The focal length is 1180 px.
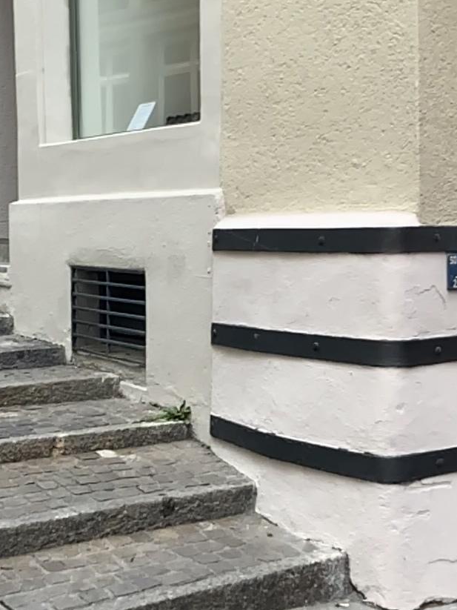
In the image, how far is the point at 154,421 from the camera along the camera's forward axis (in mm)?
4701

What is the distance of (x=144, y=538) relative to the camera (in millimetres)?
3777

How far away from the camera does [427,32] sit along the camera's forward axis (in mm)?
3712

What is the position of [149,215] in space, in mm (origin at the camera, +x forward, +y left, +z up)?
(4891, 329, 368)

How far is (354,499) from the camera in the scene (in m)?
3.76

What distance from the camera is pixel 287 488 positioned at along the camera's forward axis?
397cm

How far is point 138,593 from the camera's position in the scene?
3451mm

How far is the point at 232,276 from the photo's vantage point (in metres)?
4.25

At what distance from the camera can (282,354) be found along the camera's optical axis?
401 cm

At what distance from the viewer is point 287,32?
4.16m
